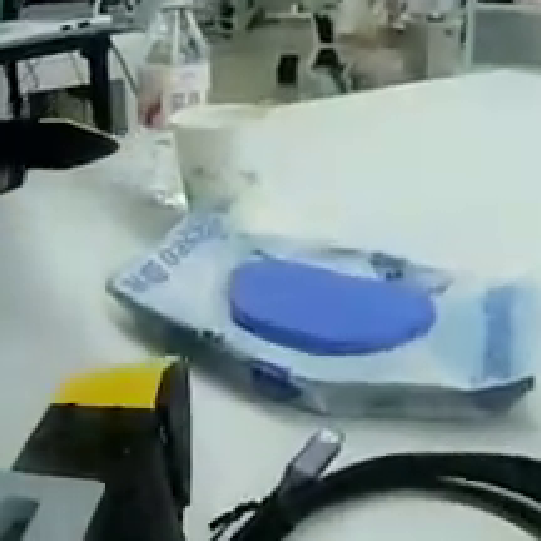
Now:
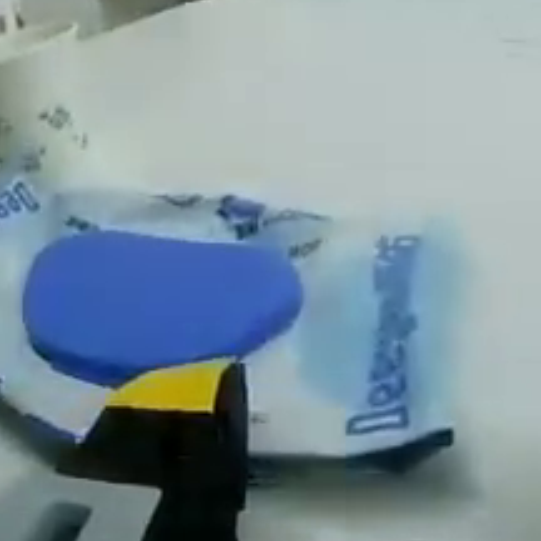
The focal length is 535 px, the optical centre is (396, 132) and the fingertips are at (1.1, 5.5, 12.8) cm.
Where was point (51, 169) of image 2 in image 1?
[237, 213]
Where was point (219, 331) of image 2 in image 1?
[378, 330]
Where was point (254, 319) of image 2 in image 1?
[402, 326]
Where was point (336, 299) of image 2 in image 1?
[459, 319]
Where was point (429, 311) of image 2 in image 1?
[522, 326]
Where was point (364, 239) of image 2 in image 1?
[479, 286]
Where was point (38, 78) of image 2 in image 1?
[239, 145]
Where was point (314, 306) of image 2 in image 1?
[443, 322]
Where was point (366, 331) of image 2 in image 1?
[479, 336]
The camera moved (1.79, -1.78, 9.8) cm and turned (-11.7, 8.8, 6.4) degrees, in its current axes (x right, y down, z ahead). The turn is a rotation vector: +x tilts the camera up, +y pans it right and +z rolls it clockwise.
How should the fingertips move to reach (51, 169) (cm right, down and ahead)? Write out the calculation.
In image 1: (237, 213)
Lens distortion: too large to triangulate
Estimated depth ≈ 22.6 cm
Right of the camera ≈ -17.3 cm
Down from the camera ≈ 1.8 cm
Offset = (right, down, depth) − fingertips = (-17.3, 1.8, 22.6) − (1.1, 5.5, 12.8) = (-18.4, -3.7, 9.8) cm
Would the fingertips close on that exact spot? no
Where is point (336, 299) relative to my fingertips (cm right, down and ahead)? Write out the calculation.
In image 1: (459, 319)
Lens distortion: small
Corrected for the turn = (459, 319) rotated by (11.7, -8.8, -6.4) degrees = (389, 199)
Disparity in y = 199 − 299 = -100 px
Pixels from centre = 199 − 132 = 67 px
Depth = (focal length × move down − pixels from centre × move ahead) ÷ disparity = (535 × (-1.78) − 67 × 9.8) ÷ (-100) = (-952.3 − 656.6) ÷ (-100) = -1608.9 ÷ (-100) = 16.1 cm
Right of the camera ≈ -1.9 cm
Down from the camera ≈ 5.2 cm
Offset = (right, down, depth) − fingertips = (-1.9, 5.2, 16.1) − (1.1, 5.5, 12.8) = (-3.0, -0.3, 3.3) cm
Would the fingertips close on that exact spot? no
